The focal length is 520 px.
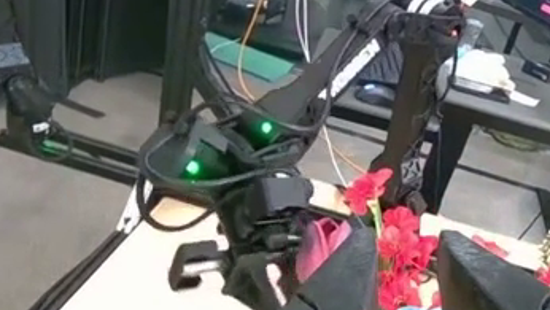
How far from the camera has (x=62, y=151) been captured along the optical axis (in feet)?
2.999

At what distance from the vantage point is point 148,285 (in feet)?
2.293

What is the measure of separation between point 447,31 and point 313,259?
31.9 cm

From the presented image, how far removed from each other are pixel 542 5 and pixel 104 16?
7.363 ft

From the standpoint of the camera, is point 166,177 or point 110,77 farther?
point 110,77

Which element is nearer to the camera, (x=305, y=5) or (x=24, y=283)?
(x=24, y=283)

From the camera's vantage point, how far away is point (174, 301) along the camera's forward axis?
68.3 centimetres

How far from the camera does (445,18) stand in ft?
1.937

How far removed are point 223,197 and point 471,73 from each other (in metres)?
0.944

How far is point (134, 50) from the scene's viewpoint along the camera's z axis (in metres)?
3.042

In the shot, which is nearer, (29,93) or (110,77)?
(29,93)

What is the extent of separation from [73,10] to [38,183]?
0.950 meters

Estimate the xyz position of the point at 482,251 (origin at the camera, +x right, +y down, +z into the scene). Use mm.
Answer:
(37, 17, 87)

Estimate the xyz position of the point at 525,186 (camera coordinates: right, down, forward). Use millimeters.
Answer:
(1522, 194, 2926)

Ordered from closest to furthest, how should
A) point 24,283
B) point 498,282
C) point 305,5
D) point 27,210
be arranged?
1. point 498,282
2. point 24,283
3. point 27,210
4. point 305,5

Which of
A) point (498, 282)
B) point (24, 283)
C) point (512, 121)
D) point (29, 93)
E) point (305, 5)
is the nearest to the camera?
point (498, 282)

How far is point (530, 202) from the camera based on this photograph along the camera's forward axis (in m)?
2.762

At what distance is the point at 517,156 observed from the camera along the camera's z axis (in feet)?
10.671

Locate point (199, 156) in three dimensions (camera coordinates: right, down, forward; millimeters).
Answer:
(-67, 2, 500)

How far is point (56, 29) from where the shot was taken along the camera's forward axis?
8.294 feet

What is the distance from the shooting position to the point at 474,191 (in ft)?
9.062

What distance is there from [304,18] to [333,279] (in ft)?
12.033

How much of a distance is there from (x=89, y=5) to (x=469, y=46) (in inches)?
80.47
